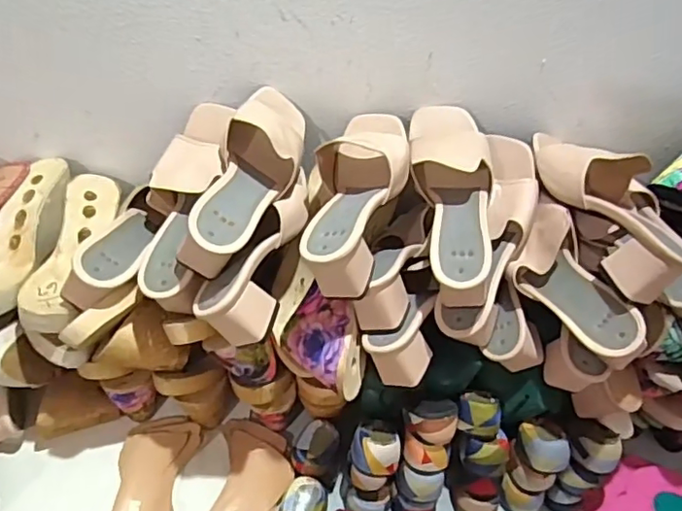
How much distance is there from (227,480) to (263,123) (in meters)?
0.408

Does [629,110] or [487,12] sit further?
[629,110]

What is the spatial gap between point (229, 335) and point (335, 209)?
6.22 inches

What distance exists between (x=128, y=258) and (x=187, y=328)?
0.092m

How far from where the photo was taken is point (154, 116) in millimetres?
673

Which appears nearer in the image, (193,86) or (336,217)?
(336,217)

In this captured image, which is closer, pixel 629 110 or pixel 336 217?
pixel 336 217

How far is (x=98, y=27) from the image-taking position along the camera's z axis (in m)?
0.604

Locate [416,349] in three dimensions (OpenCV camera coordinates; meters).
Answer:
(0.076, 0.095, 0.587)

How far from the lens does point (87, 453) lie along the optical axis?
68.9cm

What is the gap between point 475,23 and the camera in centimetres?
59.8

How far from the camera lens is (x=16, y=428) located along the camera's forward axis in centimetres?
65.7

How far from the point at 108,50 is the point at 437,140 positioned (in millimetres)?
366

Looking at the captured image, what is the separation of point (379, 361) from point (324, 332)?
0.207ft

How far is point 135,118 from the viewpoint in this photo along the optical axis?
675 millimetres

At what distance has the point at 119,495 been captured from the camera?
2.093ft

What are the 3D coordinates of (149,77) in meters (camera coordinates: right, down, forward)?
(-0.212, -0.197, 0.642)

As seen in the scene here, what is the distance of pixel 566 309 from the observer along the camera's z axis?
1.963 feet

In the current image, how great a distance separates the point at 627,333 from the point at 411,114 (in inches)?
12.81

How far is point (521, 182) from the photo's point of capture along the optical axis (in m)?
0.639

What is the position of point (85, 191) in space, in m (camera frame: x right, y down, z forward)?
(-0.308, -0.077, 0.701)
